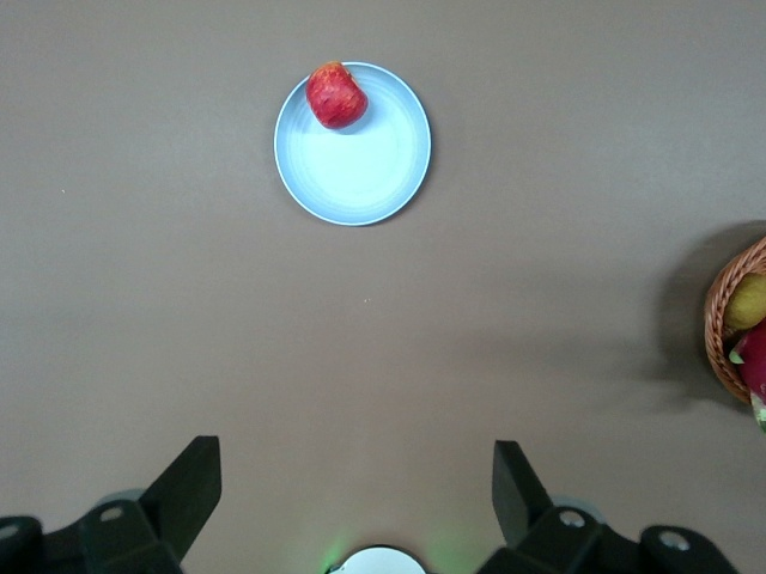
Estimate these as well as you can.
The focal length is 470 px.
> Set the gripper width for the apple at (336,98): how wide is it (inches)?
2.3 in
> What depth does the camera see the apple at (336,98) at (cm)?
52.8 cm
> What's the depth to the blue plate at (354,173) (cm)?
60.4 cm
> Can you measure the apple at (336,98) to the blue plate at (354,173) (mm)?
102 mm
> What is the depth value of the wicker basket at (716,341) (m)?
0.557 m
